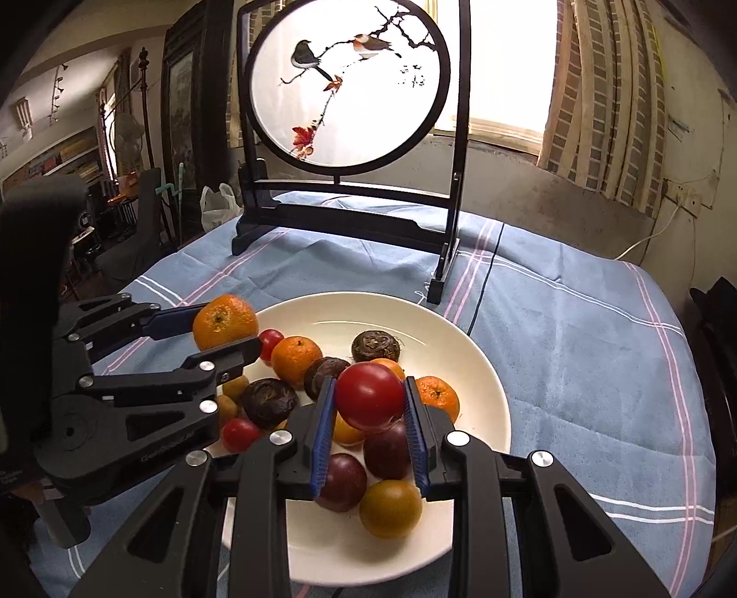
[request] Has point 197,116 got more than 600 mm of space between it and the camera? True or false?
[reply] true
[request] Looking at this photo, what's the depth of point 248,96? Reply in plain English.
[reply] Approximately 305 mm.
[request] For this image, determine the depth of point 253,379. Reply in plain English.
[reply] Depth: 236 mm.
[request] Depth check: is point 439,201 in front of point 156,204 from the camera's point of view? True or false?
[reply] true
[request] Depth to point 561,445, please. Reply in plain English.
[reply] About 185 mm.
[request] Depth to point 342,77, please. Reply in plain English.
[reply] Around 269 mm.
